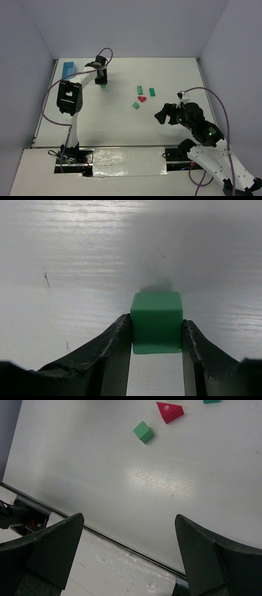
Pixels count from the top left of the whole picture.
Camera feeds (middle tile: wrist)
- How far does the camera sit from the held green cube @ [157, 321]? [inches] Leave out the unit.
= 5.6
